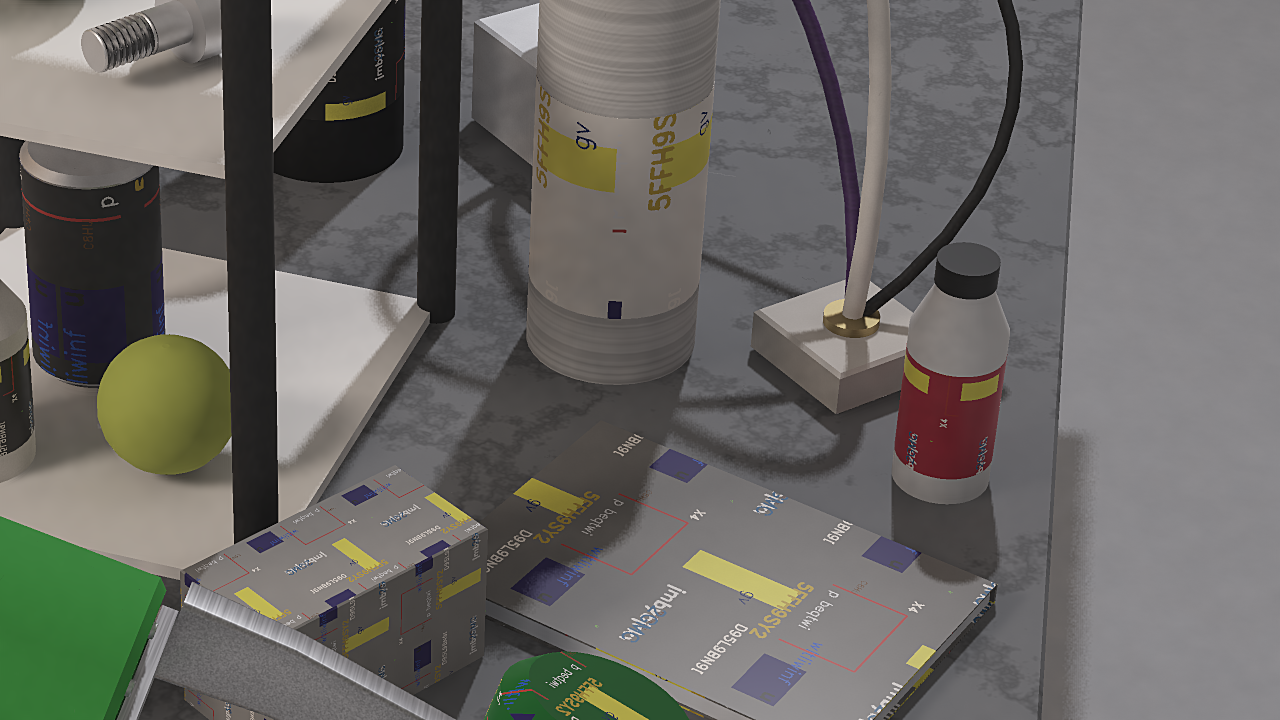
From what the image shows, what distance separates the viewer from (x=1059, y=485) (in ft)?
10.11

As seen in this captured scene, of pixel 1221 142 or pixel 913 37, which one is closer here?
pixel 913 37

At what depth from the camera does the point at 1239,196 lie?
11.742 feet

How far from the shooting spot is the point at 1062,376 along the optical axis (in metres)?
3.25

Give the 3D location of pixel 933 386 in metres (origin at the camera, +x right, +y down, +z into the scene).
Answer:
(0.139, 0.013, 1.464)

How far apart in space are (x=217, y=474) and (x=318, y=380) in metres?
0.09

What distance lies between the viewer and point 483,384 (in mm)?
1563

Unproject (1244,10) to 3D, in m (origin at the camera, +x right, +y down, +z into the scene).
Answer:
(0.779, -0.451, 3.976)

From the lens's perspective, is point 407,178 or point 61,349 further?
point 407,178

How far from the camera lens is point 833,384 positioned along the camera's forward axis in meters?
1.55

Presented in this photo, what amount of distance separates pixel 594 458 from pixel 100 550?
24.1 cm

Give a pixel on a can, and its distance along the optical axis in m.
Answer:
(90, 258), 1.484 m

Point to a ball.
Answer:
(166, 404)

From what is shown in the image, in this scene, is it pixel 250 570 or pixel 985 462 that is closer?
pixel 250 570

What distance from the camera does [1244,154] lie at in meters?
3.66

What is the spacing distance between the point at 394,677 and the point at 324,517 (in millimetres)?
76

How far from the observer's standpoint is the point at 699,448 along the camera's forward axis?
1.53m

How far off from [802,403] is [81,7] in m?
0.42

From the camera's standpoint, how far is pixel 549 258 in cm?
154.5
